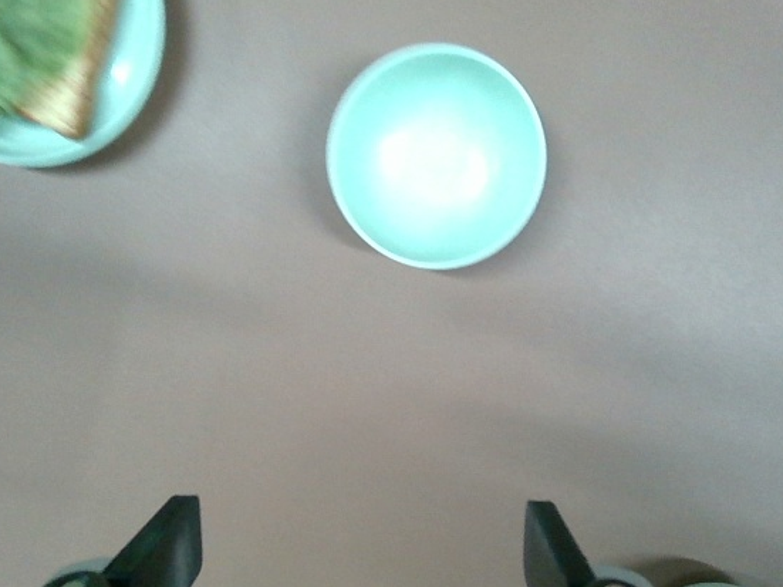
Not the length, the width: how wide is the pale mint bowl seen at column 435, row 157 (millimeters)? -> 138 millimeters
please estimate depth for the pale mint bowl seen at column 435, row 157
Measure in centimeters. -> 38.3 centimeters
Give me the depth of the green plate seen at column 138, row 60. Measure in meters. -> 0.375 meters
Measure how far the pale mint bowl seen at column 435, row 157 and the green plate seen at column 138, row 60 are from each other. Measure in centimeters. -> 21.5 centimeters
